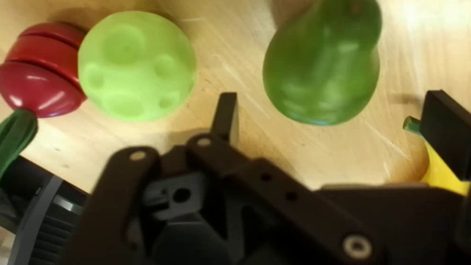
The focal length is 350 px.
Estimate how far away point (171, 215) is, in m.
0.11
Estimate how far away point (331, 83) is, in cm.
16.5
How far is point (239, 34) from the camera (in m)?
0.23
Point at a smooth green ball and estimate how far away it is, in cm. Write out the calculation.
Position in the image: (137, 68)
Opposite edges: (137, 11), (137, 120)
Apparent size = 120 - 11 = 109 px
Real size ≈ 6.0 cm
Distance = focal length · real size / apparent size = 350 · 6.0 / 109 = 19.3 cm
